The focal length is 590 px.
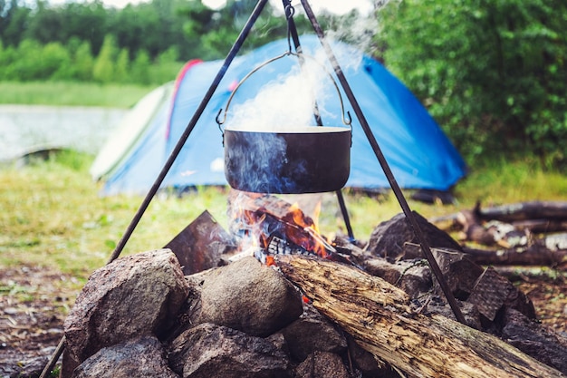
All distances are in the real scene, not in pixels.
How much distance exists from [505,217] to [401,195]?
376 cm

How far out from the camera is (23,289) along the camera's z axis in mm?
4180

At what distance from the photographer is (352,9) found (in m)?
4.07

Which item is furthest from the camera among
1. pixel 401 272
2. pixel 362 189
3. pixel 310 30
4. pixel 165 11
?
pixel 165 11

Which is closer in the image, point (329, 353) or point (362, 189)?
point (329, 353)

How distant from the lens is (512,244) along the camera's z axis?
5.15m

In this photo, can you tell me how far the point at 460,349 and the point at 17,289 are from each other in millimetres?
3211

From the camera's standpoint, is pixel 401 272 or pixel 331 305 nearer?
pixel 331 305

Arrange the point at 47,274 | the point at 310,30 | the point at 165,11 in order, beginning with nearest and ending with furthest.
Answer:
the point at 47,274 → the point at 310,30 → the point at 165,11

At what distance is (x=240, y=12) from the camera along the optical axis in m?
12.5

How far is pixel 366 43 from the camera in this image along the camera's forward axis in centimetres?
404

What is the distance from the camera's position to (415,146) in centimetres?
693

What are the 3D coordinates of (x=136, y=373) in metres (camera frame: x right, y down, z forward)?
(-0.58, 0.73, 2.33)

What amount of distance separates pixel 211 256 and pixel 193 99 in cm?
395

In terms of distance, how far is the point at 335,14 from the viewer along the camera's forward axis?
13.5 ft

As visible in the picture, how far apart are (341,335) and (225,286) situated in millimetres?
553

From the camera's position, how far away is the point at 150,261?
265cm

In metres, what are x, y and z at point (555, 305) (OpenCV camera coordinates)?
(1.78, 0.76, 3.89)

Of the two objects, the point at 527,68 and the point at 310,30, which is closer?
the point at 527,68

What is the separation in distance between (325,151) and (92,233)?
12.2ft

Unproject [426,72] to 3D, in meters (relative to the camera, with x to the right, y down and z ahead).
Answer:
(1.85, -1.50, 7.71)

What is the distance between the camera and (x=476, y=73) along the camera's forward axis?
7648 millimetres

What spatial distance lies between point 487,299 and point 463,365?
2.95 feet
